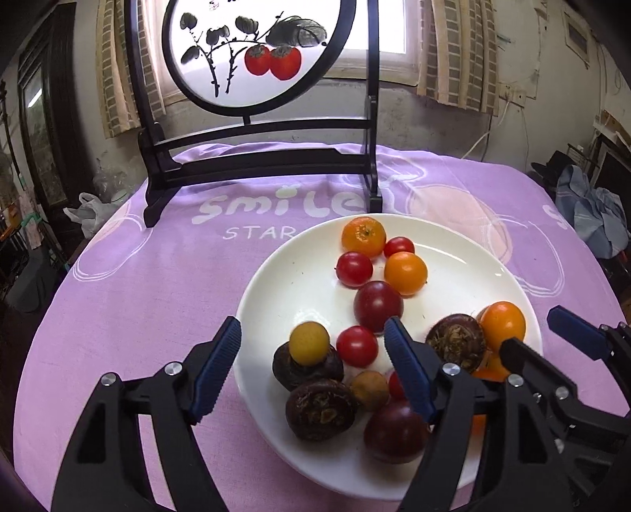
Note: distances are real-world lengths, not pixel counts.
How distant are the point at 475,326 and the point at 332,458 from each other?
0.119 meters

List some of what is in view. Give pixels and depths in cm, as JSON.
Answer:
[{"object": "white plate", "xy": [284, 284], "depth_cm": 21.2}, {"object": "yellow tomato", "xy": [310, 343], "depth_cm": 13.7}]

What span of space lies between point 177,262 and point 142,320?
8.1 cm

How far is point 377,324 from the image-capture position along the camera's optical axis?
0.537 ft

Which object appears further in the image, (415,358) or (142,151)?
(142,151)

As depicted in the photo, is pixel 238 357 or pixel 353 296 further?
pixel 353 296

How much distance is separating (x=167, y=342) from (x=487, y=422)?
23.3cm

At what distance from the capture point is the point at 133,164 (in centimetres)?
92.1

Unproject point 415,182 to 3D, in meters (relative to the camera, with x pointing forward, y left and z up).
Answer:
(0.346, -0.163, 0.123)

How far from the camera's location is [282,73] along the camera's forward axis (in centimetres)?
22.5

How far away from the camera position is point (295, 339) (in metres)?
0.140

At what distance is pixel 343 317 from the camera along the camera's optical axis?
7.81 inches

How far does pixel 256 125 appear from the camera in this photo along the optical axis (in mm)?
290

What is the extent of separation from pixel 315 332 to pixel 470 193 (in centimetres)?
34.4

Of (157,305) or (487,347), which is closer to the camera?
(487,347)

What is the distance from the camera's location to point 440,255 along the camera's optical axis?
23.0cm

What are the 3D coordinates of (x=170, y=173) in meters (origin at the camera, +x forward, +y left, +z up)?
(0.344, 0.240, 0.146)

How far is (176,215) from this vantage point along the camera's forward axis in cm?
32.9
